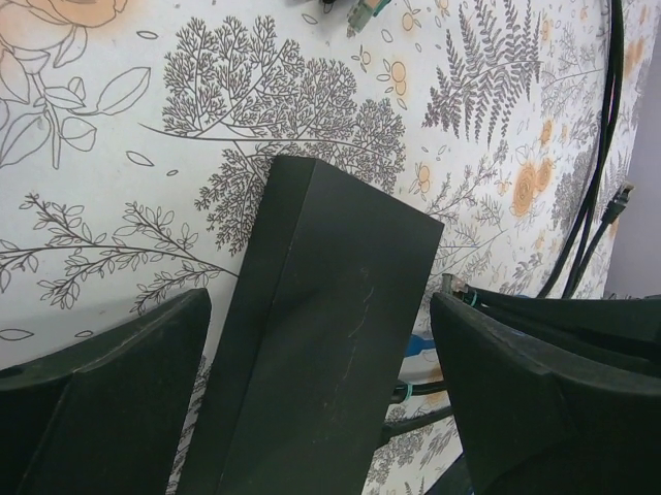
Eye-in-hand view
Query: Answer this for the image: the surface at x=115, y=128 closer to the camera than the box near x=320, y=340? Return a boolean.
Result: True
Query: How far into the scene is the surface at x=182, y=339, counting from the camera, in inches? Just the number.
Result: 4.8
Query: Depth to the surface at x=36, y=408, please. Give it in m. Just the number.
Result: 0.060
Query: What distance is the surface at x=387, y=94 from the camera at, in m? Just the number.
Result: 0.199
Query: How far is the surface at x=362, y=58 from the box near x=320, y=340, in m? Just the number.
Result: 0.127
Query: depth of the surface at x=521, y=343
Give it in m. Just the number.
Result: 0.094
